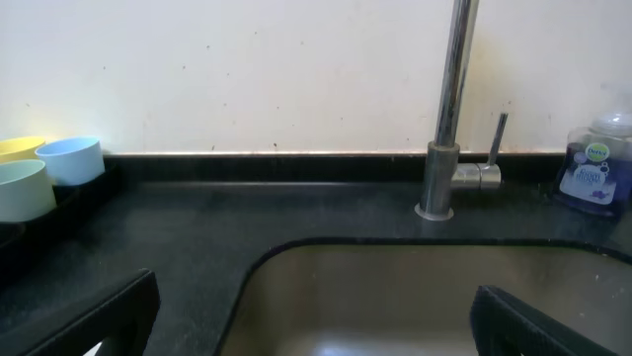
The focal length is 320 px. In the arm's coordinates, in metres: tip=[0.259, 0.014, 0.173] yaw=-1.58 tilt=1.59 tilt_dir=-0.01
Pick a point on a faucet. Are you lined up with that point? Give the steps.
Faucet: pixel (449, 129)
Going straight down, the gripper lands: below the picture
Gap right in the picture ~ 0.155 m
Gap up in the picture ~ 0.307 m
Picture right, in the arm's axes = (cos(yaw), sin(yaw)) = (cos(-1.58), sin(-1.58)) = (-0.009, -1.000)
Picture up, in the arm's axes = (-sin(yaw), cos(yaw)) = (1.000, -0.009)
Move = gap right * picture right + gap up * picture up = 0.155 * (-0.009, -1.000) + 0.307 * (1.000, -0.009) = (0.306, -0.158) m
New position = tip + move = (0.259, 0.014) + (0.306, -0.158) = (0.565, -0.144) m
Length of the move = sqrt(0.306**2 + (-0.158)**2) = 0.344 m
Lined up (within 0.02 m)? 0.344 >= 0.02, so no
